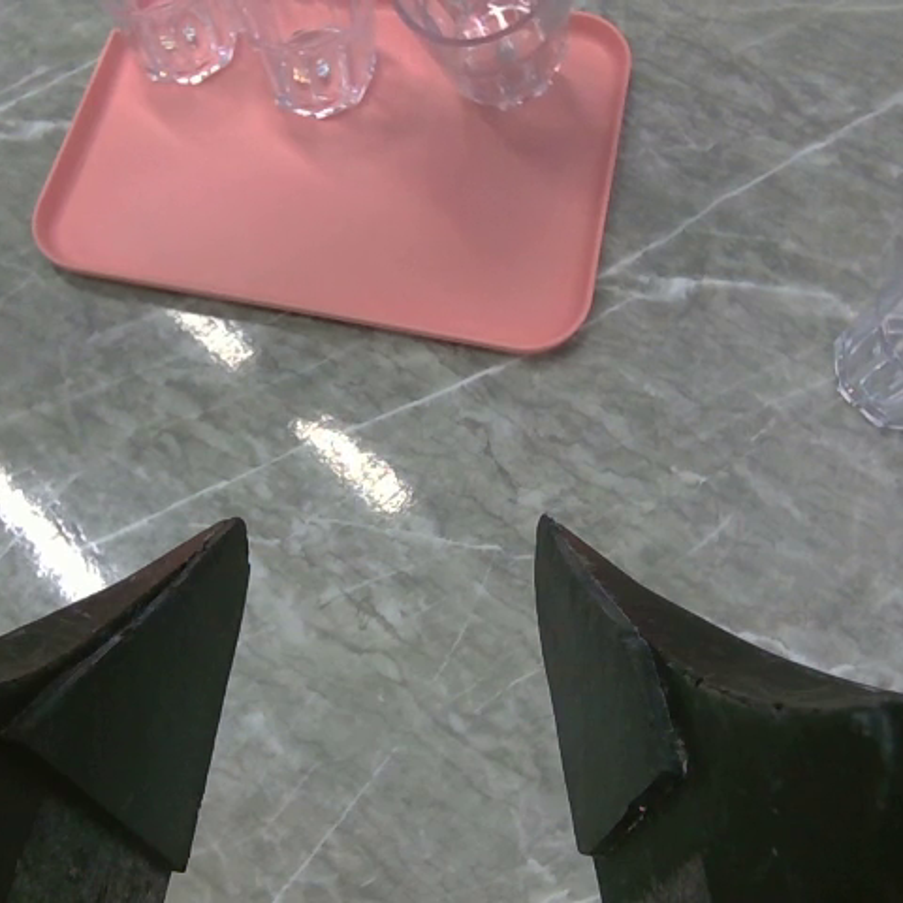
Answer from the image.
Which side of the fingers is the tray at [433, 215] on, and how far over? Tell me briefly.
=> Something like 1.4 cm to the right.
What's the camera's distance to the tray at [433, 215]? Tell me briefly.
=> About 40.5 cm from the camera.
